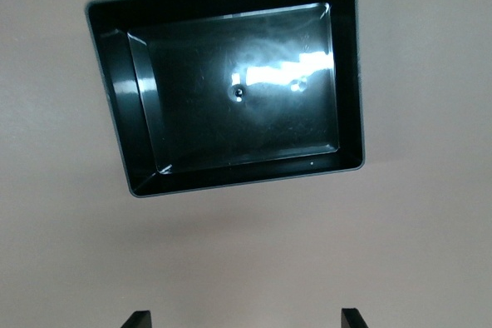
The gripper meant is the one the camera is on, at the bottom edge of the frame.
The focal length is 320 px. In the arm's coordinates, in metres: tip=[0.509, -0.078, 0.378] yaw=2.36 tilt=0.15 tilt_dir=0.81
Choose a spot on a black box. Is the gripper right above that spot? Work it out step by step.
Black box: at (237, 96)
Where the gripper would land: (258, 173)
Offset right in the image: about -0.030 m
Offset up in the image: about 0.124 m
Image right, in the arm's axes = (cos(yaw), sin(yaw)) = (cos(2.36), sin(2.36)) = (-0.710, 0.704)
Image up, in the arm's axes = (-sin(yaw), cos(yaw)) = (-0.704, -0.710)
Move = offset right * image right + offset up * image up = -0.030 * (-0.710, 0.704) + 0.124 * (-0.704, -0.710) = (-0.066, -0.109) m
New position = tip + move = (0.509, -0.078) + (-0.066, -0.109) = (0.443, -0.187) m
Length of the move = sqrt((-0.066)^2 + (-0.109)^2) = 0.127 m
Lined up (within 0.02 m)? 0.127 >= 0.02, so no
